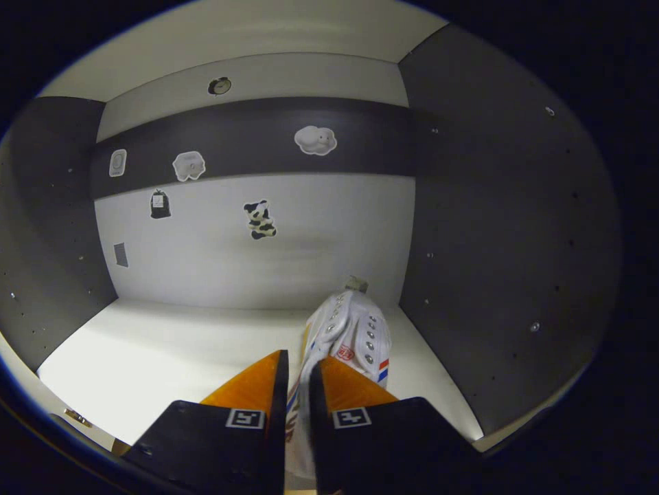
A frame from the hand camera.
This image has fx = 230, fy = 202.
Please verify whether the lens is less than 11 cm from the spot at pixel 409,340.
No

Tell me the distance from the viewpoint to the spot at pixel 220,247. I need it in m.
0.261 m

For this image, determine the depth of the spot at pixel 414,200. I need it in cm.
27.6 cm

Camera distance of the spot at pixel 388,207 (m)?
0.275 m

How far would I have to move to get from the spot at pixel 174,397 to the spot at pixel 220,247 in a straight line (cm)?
21.3 cm

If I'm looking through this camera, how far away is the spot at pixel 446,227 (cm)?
21.2 cm

